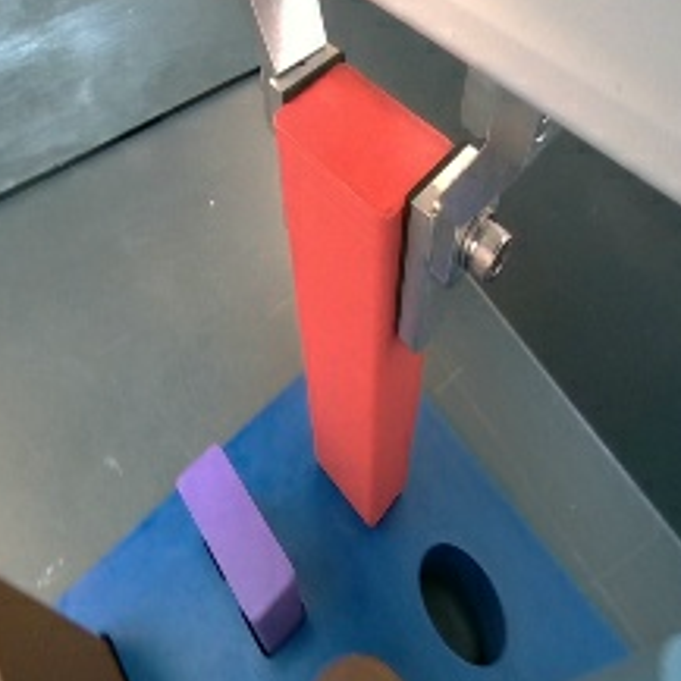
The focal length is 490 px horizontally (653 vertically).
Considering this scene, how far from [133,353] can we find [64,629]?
18.3 cm

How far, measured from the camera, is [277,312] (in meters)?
0.352

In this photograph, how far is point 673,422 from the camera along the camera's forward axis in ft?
0.891

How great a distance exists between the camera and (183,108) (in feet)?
1.472

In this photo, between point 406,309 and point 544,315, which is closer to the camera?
point 406,309

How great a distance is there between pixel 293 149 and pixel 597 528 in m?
0.259

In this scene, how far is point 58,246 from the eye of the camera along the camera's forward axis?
378 mm

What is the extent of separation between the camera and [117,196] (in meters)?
0.401

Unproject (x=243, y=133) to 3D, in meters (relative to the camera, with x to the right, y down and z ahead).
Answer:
(-0.086, -0.137, 0.434)

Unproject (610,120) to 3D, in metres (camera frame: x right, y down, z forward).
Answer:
(0.037, -0.022, 0.066)

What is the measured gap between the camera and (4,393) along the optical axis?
32.2 centimetres

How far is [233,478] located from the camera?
0.191 metres

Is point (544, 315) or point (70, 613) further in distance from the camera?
point (544, 315)

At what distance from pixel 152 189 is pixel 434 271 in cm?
34.5

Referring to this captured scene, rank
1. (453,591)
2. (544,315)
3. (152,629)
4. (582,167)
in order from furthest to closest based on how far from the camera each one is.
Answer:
(544,315), (582,167), (453,591), (152,629)

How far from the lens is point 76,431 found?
1.020ft

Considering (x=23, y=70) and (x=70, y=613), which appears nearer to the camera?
(x=70, y=613)

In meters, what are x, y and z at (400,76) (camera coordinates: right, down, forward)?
(0.049, -0.162, 0.403)

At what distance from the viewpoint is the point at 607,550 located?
28.0 cm

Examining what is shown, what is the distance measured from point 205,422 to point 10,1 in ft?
1.007

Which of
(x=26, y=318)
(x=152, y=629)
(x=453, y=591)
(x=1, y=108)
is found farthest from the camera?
(x=1, y=108)

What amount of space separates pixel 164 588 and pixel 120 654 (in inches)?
1.03

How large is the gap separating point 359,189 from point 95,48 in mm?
400
